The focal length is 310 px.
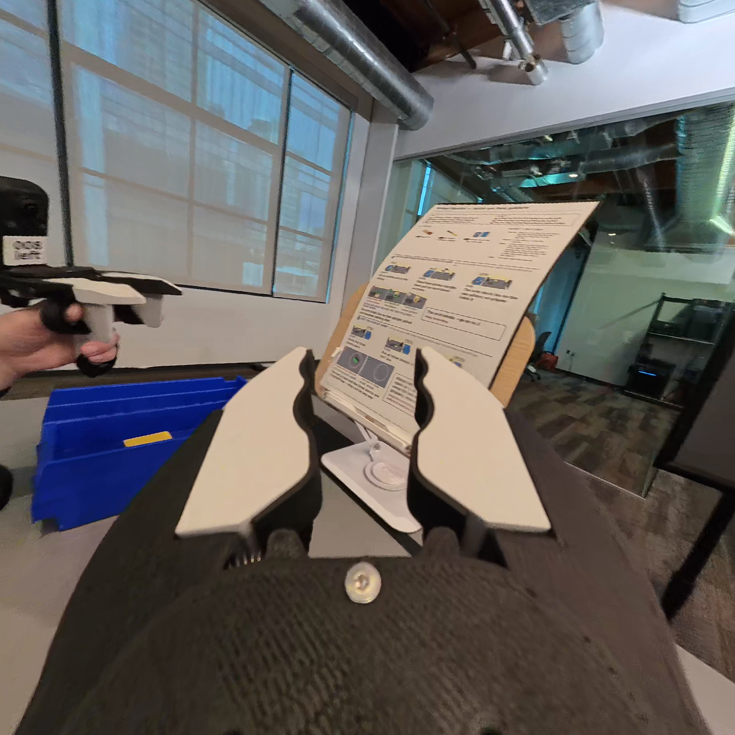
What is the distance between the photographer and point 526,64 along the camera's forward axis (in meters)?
2.165

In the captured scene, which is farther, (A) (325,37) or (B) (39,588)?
(A) (325,37)

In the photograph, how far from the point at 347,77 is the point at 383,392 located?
3.944 meters

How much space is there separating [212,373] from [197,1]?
2839mm

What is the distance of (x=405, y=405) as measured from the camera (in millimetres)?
443

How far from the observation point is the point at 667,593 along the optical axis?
64.6cm

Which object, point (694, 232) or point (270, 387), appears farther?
point (694, 232)

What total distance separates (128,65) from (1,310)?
187.8 centimetres

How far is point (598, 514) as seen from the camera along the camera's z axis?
0.212ft

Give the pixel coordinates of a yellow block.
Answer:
[147, 438]

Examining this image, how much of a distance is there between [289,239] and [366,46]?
1.646m

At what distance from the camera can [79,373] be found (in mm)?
2362

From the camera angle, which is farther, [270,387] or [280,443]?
[270,387]

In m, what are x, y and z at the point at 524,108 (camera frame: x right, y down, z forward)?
(1.227, -2.022, 2.407)

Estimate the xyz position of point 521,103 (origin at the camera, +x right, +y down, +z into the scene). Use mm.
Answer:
(1212, -2067, 2419)

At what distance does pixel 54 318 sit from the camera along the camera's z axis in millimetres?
292

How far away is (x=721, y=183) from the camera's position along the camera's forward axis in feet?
11.199

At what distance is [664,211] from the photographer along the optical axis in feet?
15.008
